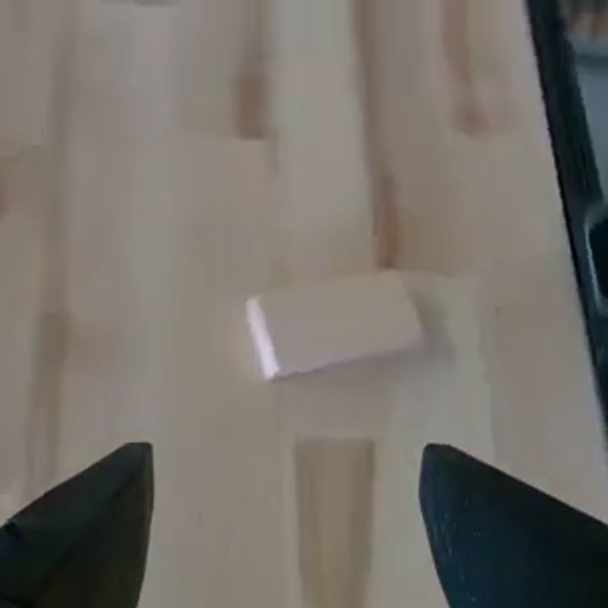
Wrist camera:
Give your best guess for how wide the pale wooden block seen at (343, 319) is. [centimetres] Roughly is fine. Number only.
3

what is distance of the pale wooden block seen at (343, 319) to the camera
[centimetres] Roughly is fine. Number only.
25

